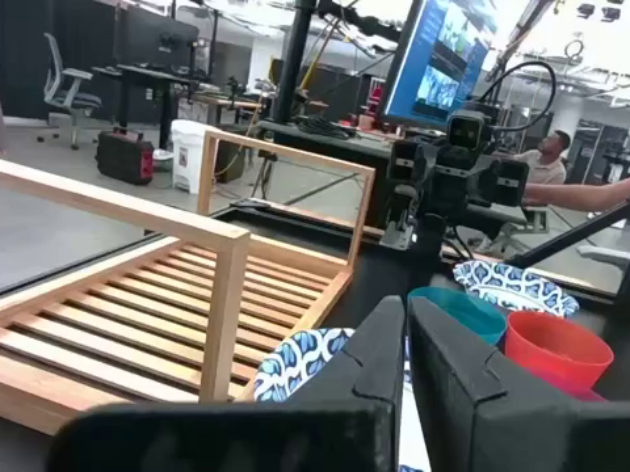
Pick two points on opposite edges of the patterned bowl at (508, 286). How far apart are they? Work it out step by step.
True span ≈ 18.3 cm
Edges: (453, 270), (578, 307)
Apparent span = √((578 − 453)² + (307 − 270)²) = 130 px
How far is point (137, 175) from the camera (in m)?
3.918
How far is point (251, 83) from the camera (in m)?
4.714
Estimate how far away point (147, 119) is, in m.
4.782
